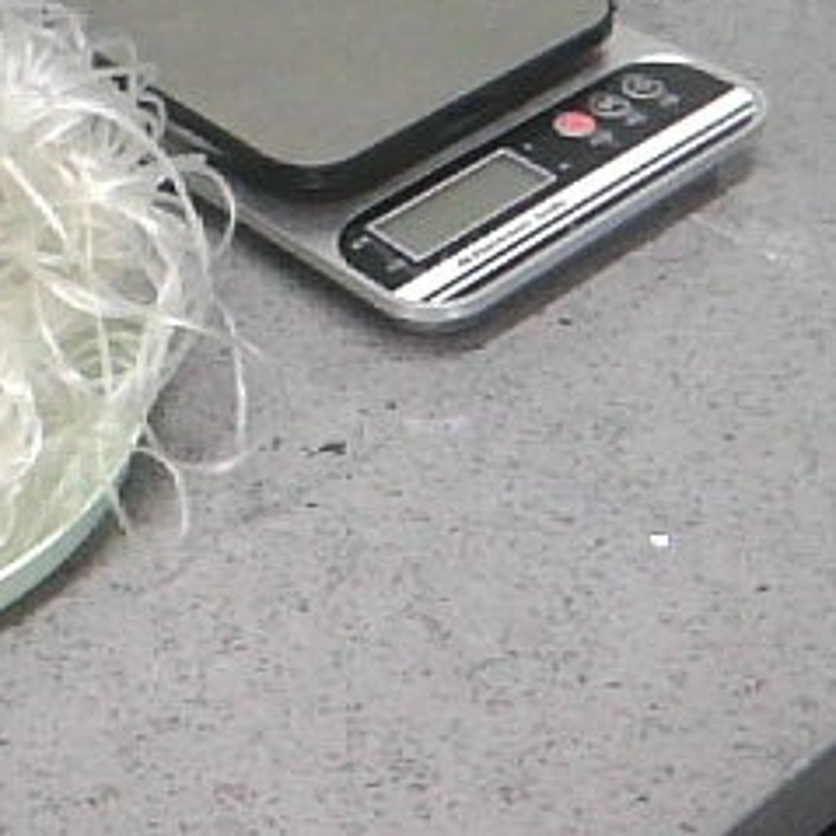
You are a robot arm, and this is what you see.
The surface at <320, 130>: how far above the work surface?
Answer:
roughly 36 millimetres
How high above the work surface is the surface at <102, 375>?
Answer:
roughly 43 millimetres
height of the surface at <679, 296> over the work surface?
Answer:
roughly 0 millimetres
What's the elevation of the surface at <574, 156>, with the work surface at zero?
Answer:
roughly 22 millimetres
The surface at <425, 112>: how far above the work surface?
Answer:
roughly 36 millimetres
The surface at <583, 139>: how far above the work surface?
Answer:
roughly 22 millimetres
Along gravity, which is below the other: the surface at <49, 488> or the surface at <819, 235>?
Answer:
the surface at <819, 235>
